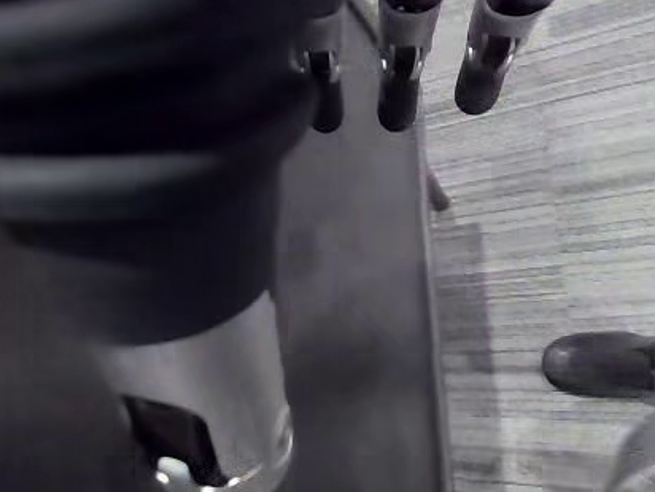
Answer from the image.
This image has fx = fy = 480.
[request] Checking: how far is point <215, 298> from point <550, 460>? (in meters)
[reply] 0.65 m
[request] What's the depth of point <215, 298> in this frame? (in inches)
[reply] 3 in
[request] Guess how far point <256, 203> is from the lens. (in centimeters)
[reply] 7 cm
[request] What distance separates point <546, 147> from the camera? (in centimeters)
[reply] 67 cm
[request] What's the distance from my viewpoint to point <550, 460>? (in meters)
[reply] 0.60 m
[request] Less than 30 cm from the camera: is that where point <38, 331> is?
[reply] yes
